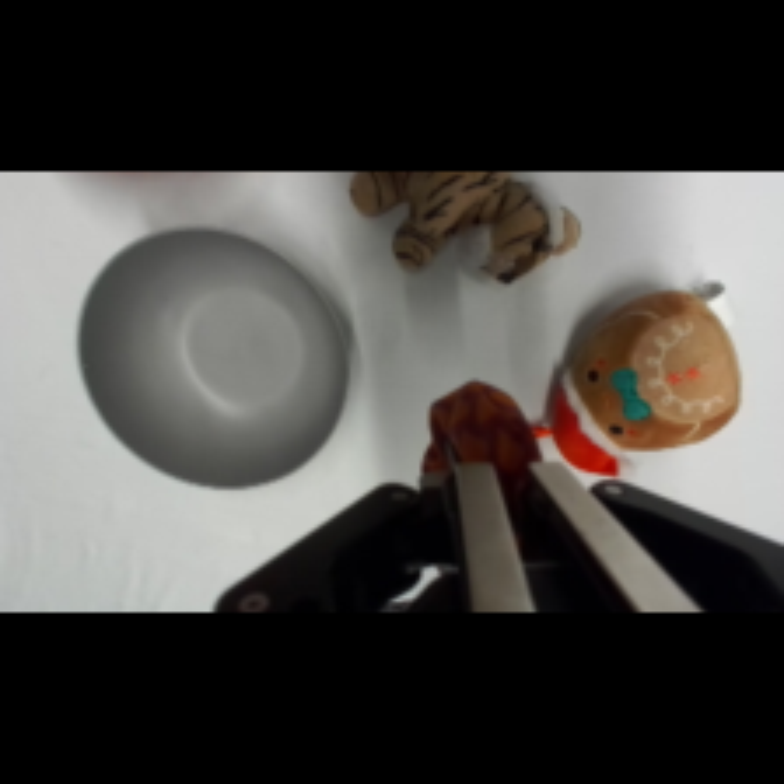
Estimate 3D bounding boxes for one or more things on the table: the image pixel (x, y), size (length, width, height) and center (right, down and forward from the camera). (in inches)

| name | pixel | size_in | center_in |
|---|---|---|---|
| gingerbread plush toy | [663, 372] | [5.0, 3.5, 3.1] | [6.6, -0.2, 11.9] |
| gray bowl | [208, 355] | [6.8, 6.4, 2.2] | [-4.7, -0.8, 12.3] |

